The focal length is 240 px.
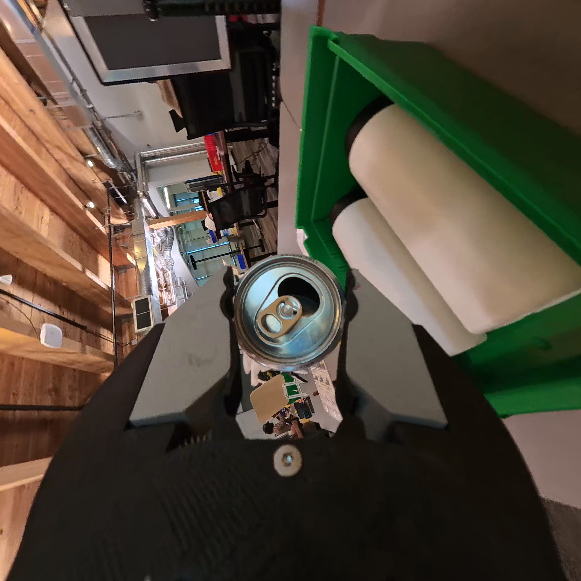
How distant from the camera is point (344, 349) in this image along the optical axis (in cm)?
8.0

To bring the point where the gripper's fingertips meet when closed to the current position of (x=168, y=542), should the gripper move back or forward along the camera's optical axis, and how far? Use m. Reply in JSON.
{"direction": "back", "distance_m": 0.113}

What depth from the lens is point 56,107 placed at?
4.297 m

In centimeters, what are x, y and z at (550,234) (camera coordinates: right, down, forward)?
(9.0, -1.9, 8.4)

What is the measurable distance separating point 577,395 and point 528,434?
12.8 cm

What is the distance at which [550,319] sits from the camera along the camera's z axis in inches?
6.93

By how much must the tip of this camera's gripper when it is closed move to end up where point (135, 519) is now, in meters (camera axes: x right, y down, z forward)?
(-0.026, 0.054, -0.110)

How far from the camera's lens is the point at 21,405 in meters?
2.425

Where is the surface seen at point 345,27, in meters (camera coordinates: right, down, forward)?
(0.067, -0.317, 0.294)

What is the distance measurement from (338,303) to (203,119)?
2.088m

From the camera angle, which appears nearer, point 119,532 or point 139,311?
point 119,532

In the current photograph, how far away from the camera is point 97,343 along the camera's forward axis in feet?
13.434

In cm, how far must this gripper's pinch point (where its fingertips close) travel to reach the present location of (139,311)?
512.7

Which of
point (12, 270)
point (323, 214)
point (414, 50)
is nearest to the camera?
point (414, 50)

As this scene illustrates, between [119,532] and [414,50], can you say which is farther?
[414,50]

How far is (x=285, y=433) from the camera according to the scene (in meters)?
3.619

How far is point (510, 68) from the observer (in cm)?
16.0

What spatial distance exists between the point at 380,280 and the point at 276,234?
181.43 inches

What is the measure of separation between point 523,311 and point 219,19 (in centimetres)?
79.5

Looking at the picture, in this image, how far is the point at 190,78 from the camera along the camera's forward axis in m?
1.500

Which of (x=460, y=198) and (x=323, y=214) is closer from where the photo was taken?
(x=460, y=198)

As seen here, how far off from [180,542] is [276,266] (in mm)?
104

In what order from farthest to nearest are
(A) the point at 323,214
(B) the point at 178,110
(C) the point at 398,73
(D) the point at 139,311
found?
(D) the point at 139,311 > (B) the point at 178,110 > (A) the point at 323,214 > (C) the point at 398,73

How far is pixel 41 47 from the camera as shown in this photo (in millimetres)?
3405

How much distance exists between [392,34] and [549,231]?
0.900 feet

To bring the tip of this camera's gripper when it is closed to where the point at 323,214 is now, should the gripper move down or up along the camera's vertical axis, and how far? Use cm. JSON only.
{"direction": "up", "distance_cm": 9.6}

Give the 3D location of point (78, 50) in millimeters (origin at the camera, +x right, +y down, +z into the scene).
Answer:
(-3979, -4502, 4582)
